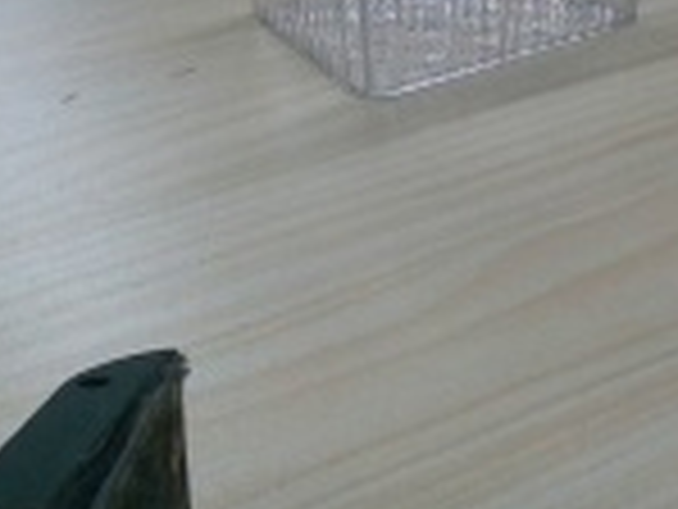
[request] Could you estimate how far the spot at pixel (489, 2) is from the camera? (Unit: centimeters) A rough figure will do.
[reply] The spot at pixel (489, 2) lies at roughly 27 cm from the camera.
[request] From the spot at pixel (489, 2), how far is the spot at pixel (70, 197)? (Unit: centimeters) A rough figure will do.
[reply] distance from the spot at pixel (489, 2) to the spot at pixel (70, 197) is roughly 12 cm
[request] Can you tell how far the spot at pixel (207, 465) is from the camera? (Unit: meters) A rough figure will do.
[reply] The camera sees the spot at pixel (207, 465) at a depth of 0.17 m.
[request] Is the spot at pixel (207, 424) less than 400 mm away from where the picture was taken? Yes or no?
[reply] yes
